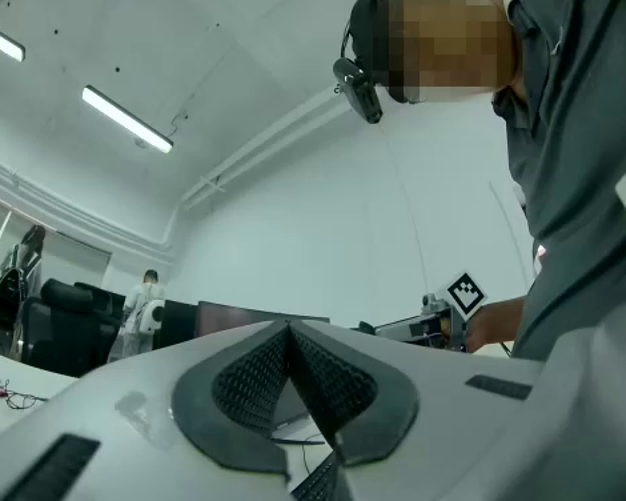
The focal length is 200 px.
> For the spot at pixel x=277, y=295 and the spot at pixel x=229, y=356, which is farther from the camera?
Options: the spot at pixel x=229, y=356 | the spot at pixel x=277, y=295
the spot at pixel x=277, y=295
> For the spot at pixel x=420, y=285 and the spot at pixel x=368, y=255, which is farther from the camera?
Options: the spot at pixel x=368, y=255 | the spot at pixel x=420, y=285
the spot at pixel x=368, y=255
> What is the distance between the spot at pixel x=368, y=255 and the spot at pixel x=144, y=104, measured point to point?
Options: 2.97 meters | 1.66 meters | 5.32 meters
2.97 meters
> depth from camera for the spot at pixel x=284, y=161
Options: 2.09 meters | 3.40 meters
2.09 meters
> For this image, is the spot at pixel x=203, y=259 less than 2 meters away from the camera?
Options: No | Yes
No
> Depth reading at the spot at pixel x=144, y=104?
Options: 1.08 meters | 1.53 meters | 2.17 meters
1.53 meters
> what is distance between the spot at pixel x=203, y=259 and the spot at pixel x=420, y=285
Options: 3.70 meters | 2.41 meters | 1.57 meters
2.41 meters
